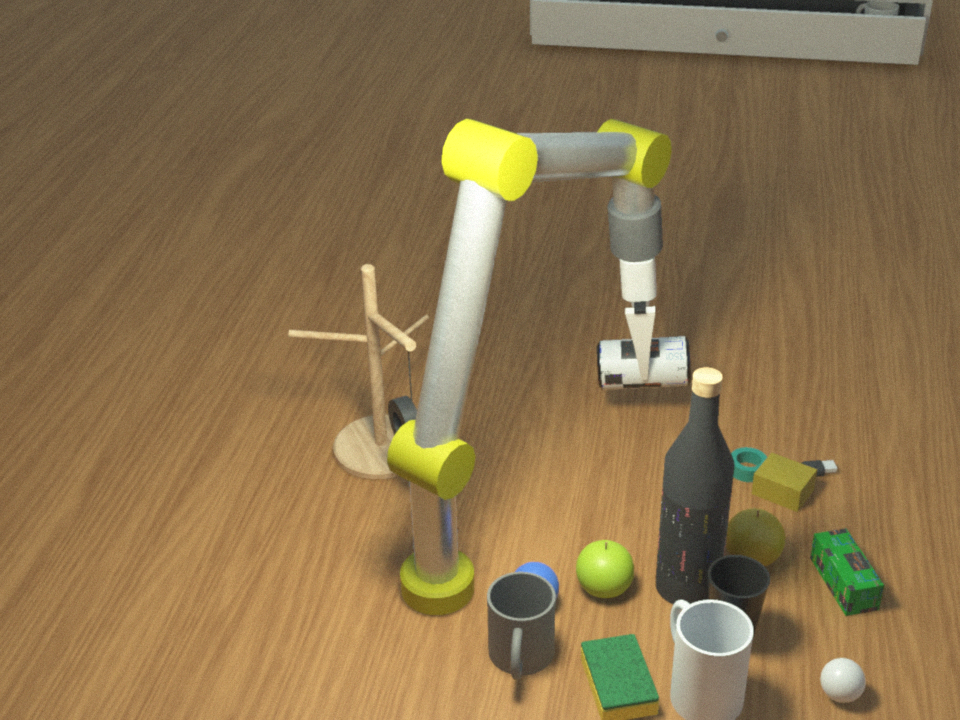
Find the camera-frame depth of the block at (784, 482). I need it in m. 1.66 m
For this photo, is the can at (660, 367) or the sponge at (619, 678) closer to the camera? the sponge
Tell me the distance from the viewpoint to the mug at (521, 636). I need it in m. 1.40 m
